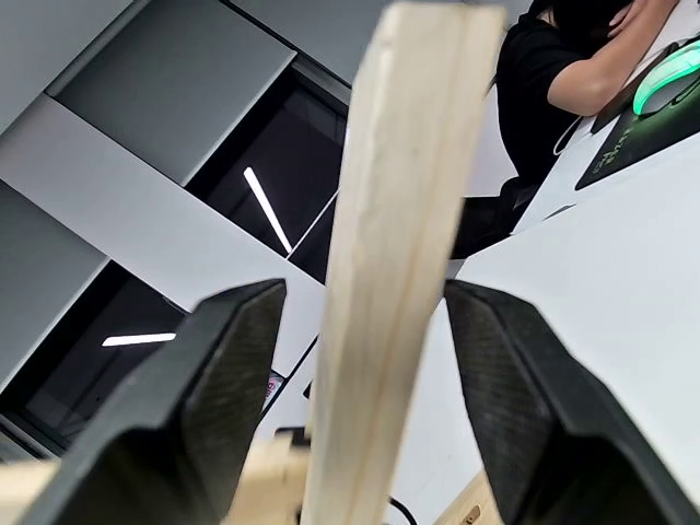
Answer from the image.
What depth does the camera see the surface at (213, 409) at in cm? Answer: 6.2
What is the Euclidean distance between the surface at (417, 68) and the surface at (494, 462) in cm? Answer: 8.2
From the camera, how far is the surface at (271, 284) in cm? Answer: 8.5
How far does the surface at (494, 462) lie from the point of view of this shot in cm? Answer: 7.0
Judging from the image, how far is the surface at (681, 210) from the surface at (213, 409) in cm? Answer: 41.6
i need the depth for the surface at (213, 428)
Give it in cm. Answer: 6.3
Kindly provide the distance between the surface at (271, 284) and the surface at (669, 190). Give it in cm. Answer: 43.5
